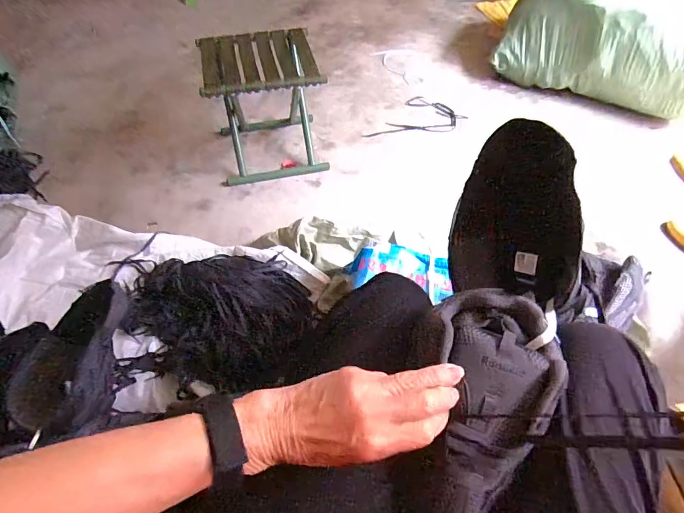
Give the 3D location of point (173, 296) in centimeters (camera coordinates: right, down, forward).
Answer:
(-36.1, 8.5, 85.3)

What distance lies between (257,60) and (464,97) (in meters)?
0.794

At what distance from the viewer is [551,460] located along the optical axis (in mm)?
338

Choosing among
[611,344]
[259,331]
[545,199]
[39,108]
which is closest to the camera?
[611,344]

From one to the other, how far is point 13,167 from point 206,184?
21.89 inches

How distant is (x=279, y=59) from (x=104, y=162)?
2.003 ft

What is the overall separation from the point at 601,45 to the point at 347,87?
823 millimetres

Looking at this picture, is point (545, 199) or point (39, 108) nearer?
point (545, 199)

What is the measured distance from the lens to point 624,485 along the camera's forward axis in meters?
0.325

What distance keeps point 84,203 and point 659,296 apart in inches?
59.94

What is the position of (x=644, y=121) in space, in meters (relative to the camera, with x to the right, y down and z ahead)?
(1.099, -0.492, 1.446)

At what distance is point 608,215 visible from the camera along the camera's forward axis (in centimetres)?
113.5

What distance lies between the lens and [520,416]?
33.4 centimetres

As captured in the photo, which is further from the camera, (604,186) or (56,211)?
(604,186)

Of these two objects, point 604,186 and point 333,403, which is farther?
point 604,186

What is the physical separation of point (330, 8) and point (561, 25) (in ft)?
3.506

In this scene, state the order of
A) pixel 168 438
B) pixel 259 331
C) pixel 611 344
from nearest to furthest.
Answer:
pixel 168 438, pixel 611 344, pixel 259 331

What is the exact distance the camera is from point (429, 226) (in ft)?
3.285

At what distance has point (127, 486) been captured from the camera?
25.4 centimetres

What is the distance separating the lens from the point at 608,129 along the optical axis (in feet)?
4.506

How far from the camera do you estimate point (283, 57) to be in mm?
1040

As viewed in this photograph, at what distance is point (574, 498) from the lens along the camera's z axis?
1.046 ft

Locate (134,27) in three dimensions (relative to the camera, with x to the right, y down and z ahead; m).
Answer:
(-0.879, -0.966, 1.681)
